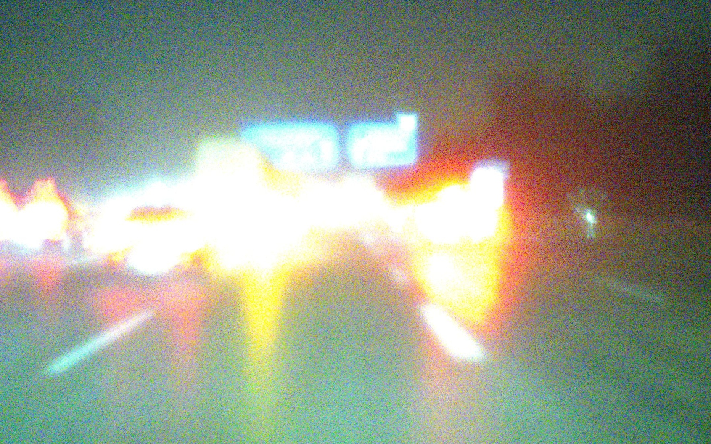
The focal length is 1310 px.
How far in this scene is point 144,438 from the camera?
27.3 ft

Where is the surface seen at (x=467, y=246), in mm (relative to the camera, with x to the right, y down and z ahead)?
(3292, 721, 38633)

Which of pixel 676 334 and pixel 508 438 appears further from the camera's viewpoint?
pixel 676 334

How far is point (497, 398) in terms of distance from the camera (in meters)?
10.1

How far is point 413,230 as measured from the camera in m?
70.6

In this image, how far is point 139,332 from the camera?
14.7 meters

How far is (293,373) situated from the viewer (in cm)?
1133

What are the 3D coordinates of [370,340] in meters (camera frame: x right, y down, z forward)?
(0.16, 1.24, 13.73)

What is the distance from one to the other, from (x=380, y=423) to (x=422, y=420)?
350 mm

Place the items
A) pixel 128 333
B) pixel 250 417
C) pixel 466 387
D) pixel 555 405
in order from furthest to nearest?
1. pixel 128 333
2. pixel 466 387
3. pixel 555 405
4. pixel 250 417

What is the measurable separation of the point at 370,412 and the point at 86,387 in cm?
244

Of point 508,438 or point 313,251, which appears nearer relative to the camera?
point 508,438

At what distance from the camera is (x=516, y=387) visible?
414 inches

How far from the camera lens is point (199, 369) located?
11.5m

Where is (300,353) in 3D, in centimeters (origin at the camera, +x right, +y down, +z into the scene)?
(-54, 129, 1286)

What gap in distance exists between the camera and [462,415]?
9.25 meters

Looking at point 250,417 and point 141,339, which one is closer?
point 250,417

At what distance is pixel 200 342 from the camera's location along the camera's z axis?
13.5m

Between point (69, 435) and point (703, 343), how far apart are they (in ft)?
25.4

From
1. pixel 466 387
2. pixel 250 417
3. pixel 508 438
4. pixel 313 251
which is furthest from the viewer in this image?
pixel 313 251

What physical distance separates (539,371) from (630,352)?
5.68ft

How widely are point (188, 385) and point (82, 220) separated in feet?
75.4

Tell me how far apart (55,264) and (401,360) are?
21667 mm
